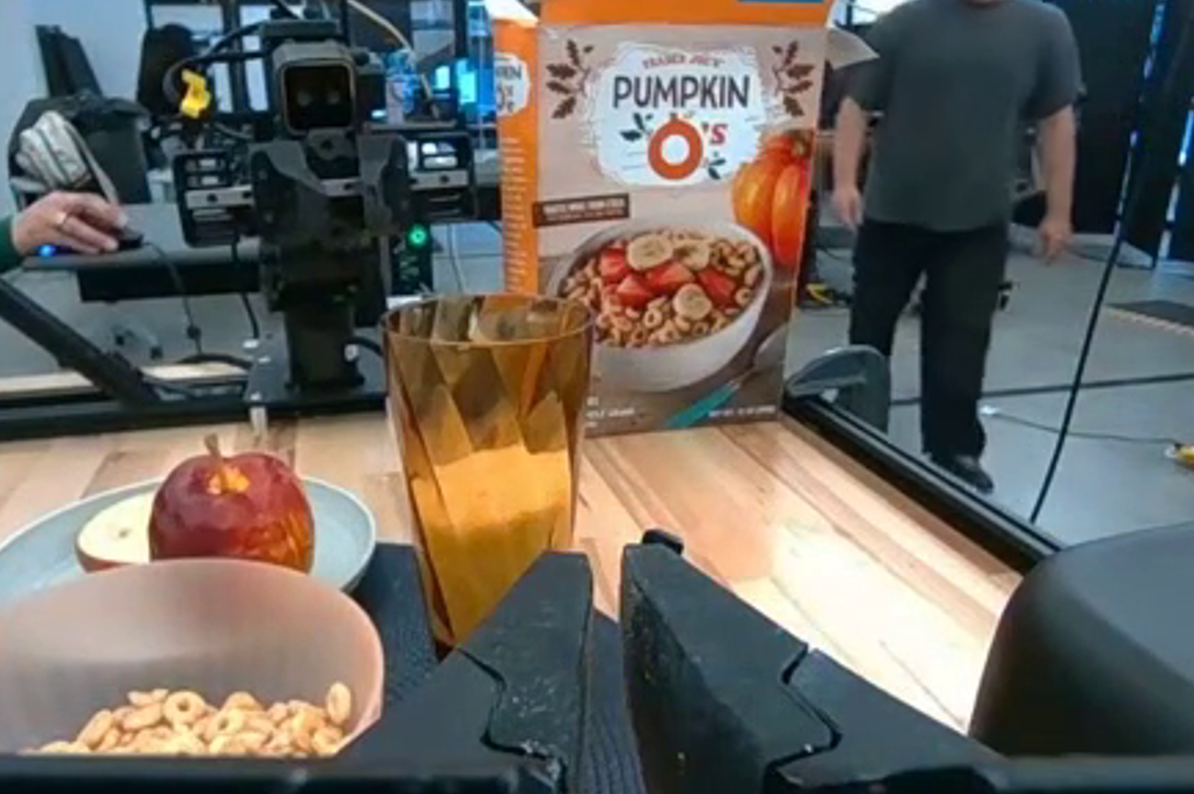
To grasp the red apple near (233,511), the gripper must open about 4.3 cm.
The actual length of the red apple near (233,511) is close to 6.3 cm.
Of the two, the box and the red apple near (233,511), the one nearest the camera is the red apple.
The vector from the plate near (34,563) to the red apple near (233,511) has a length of 15.7 cm.
